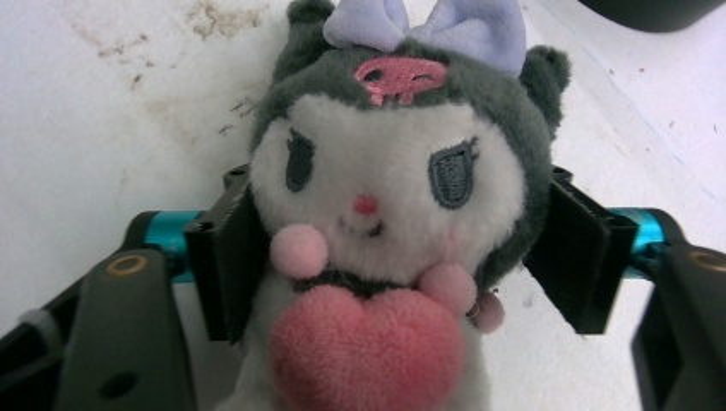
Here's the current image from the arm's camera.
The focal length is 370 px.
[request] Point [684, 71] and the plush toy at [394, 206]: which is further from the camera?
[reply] point [684, 71]
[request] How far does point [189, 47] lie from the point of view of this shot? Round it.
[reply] 11cm
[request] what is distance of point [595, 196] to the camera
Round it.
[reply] 15cm
